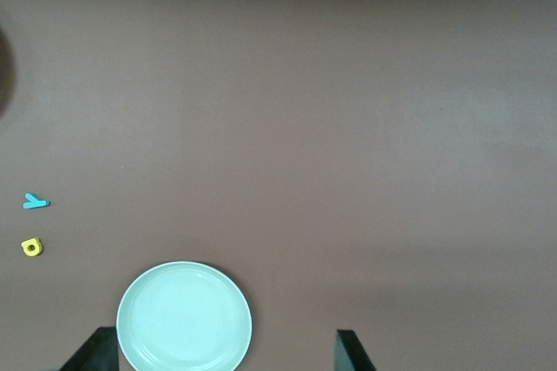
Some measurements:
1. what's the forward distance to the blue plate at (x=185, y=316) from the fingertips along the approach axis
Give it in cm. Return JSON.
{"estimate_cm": 37.9}
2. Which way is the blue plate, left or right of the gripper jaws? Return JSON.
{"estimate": "left"}
